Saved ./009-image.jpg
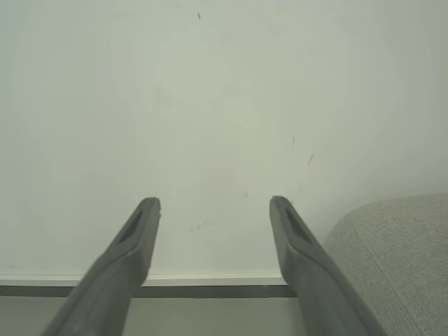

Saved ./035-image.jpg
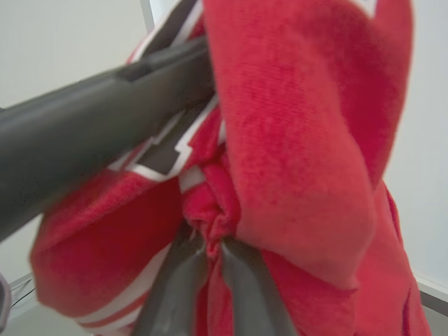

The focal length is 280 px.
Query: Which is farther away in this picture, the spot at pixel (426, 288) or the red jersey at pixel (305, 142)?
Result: the spot at pixel (426, 288)
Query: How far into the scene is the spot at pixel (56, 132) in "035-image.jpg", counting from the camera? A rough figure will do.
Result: 6 centimetres
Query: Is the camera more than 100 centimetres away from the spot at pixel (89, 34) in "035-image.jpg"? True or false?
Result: false
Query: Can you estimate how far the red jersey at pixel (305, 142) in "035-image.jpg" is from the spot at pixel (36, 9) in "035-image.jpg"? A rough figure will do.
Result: 78 centimetres
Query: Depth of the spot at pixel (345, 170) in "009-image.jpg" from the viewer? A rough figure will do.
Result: 50 centimetres
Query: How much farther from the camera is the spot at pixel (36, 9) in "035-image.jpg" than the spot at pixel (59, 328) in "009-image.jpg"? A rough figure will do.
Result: 55 centimetres
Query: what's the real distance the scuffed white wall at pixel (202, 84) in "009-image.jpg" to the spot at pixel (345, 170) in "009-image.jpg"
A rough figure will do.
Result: 29 centimetres
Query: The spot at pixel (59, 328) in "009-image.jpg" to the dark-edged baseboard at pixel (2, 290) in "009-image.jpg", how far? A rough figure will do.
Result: 87 centimetres
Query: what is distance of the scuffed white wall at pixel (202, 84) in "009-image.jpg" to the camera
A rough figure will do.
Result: 46 centimetres
